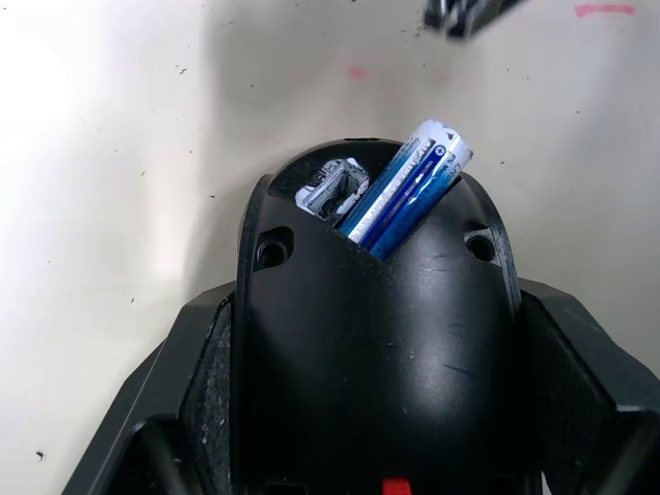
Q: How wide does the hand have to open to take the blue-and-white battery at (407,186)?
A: Approximately 12 mm
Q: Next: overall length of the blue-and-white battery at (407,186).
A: Approximately 31 mm
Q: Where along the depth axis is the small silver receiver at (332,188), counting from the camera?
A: Approximately 86 mm
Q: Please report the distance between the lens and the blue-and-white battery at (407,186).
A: Approximately 81 mm
